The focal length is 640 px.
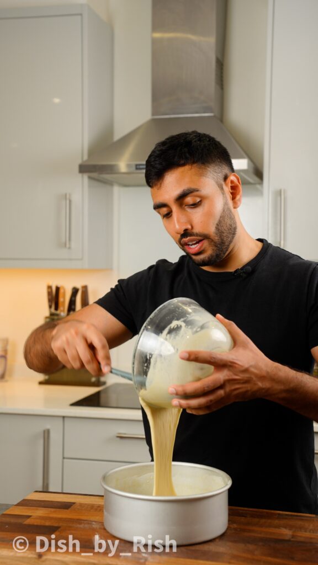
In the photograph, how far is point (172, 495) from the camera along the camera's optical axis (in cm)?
114

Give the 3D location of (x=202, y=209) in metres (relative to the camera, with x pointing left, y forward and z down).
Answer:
(-0.10, 1.48, -0.17)

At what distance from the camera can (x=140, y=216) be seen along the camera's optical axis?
299cm

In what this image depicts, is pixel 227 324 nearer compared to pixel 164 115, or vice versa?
pixel 227 324

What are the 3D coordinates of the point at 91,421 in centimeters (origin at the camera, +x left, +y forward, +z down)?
(25, 239, 52)

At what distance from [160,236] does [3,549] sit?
82.1 inches

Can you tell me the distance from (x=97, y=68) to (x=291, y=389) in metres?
2.03

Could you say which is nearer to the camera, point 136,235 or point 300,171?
point 300,171

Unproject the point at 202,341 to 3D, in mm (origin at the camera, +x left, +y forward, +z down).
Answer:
(-72, 1051, 97)

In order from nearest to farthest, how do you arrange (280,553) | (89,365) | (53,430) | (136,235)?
1. (280,553)
2. (89,365)
3. (53,430)
4. (136,235)

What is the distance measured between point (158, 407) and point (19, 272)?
2116 mm

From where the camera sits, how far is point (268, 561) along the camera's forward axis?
946 millimetres

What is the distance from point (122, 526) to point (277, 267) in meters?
0.75

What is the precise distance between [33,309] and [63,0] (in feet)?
4.60

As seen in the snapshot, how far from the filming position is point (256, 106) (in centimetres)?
282

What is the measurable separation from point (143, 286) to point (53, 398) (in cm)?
114

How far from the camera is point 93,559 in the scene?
95 centimetres

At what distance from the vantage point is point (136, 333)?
173cm

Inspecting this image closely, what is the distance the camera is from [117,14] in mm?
2977

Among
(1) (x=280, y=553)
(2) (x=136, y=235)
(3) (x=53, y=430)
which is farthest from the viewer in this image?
(2) (x=136, y=235)

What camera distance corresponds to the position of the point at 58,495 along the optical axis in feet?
4.05

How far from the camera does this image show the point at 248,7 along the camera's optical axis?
9.23 ft

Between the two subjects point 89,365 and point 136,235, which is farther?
point 136,235
